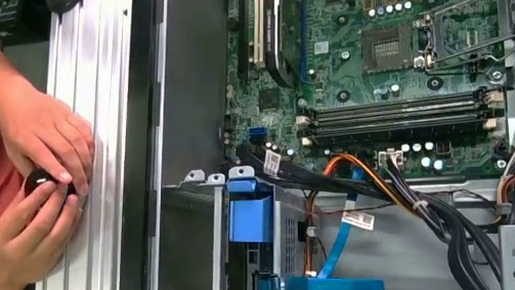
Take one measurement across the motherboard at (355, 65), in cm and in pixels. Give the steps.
Physical size ≈ 25.1 cm
Edge pixels: (227, 64), (507, 68)
Apparent size = √((507 - 227)² + (68 - 64)²) = 280 px
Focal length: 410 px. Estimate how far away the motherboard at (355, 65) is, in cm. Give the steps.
Depth = focal length · physical size / apparent size = 410 · 25.1 / 280 = 36.8 cm
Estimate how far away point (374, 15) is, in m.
0.37
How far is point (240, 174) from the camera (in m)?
0.26
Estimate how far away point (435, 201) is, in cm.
29.2
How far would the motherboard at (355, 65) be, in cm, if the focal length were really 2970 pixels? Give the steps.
Depth = focal length · physical size / apparent size = 2970 · 25.1 / 280 = 266.2 cm
